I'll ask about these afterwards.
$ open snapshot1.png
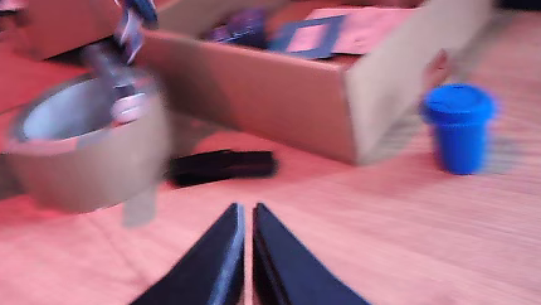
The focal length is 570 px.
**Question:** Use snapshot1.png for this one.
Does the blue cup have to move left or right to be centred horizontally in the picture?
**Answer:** left

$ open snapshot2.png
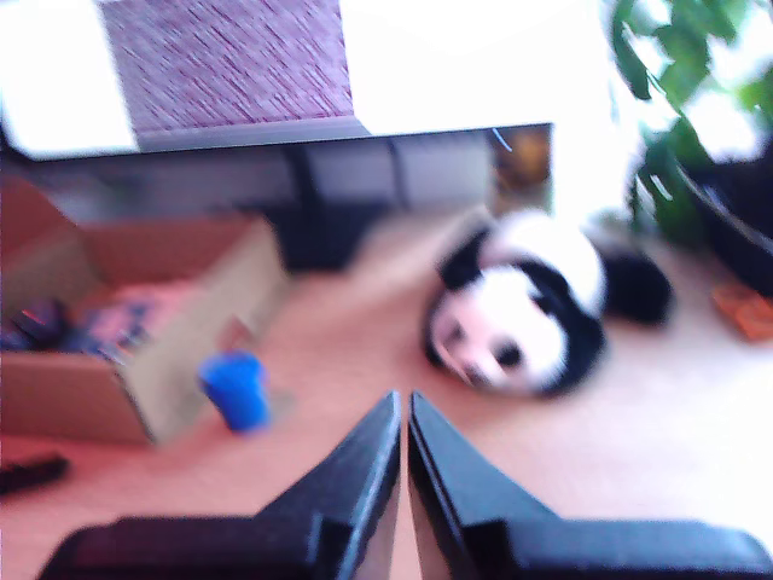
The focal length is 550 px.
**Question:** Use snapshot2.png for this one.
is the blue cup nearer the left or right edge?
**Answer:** left

